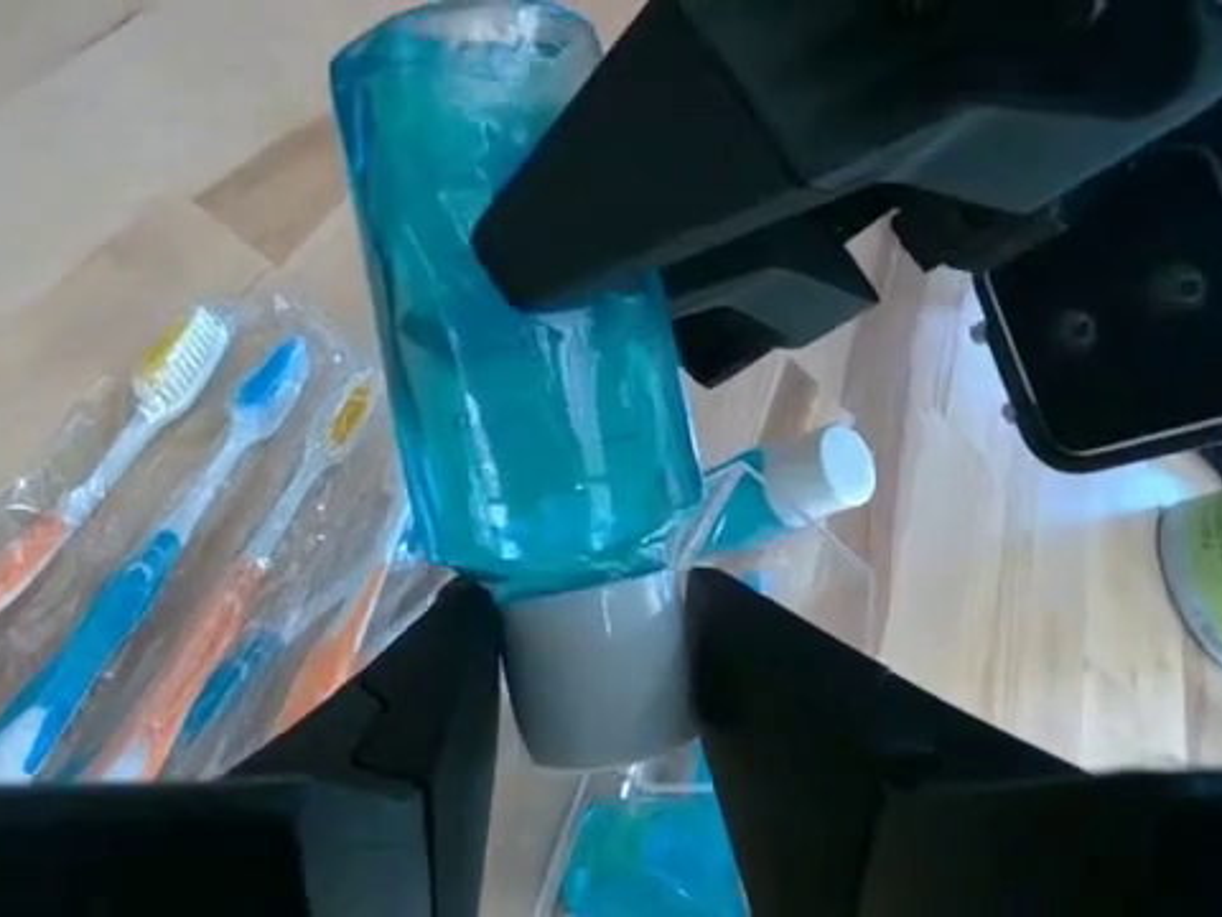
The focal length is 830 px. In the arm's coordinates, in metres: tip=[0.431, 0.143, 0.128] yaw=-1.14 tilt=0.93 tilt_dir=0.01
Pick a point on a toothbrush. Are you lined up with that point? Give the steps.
Toothbrush: pixel (8, 755)
Going straight down, the gripper lands at: (330, 727)
Offset right in the image ≈ -0.068 m
Offset up in the image ≈ -0.012 m
Image right, in the arm's axes = (cos(yaw), sin(yaw)) = (cos(-1.14), sin(-1.14)) = (0.418, -0.909)
Image up, in the arm's axes = (-sin(yaw), cos(yaw)) = (0.909, 0.418)
Move = offset right × image right + offset up × image up = -0.068 × (0.418, -0.909) + (-0.012) × (0.909, 0.418) = (-0.039, 0.057) m
Target = tip + move = (0.431, 0.143) + (-0.039, 0.057) = (0.392, 0.200) m
Distance to move = √((-0.039)² + 0.057²) = 0.069 m
Lined up (within 0.02 m)? 0.069 ≥ 0.02, so no
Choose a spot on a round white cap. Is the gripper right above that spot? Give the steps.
Round white cap: pixel (596, 653)
Going straight down, the gripper lands at: (330, 727)
Offset right in the image ≈ -0.012 m, ignoring height (the point only appears right of the landing spot because of the viewpoint)
Offset up in the image ≈ -0.012 m, ignoring height (the point only appears above the landing spot because of the viewpoint)
Image right, in the arm's axes = (cos(yaw), sin(yaw)) = (cos(-1.14), sin(-1.14)) = (0.418, -0.909)
Image up, in the arm's axes = (-sin(yaw), cos(yaw)) = (0.909, 0.418)
Move = offset right × image right + offset up × image up = -0.012 × (0.418, -0.909) + (-0.012) × (0.909, 0.418) = (-0.016, 0.006) m
Target = tip + move = (0.431, 0.143) + (-0.016, 0.006) = (0.415, 0.149) m
Distance to move = √((-0.016)² + 0.006²) = 0.017 m
Lined up (within 0.02 m)? 0.017 < 0.02, so yes
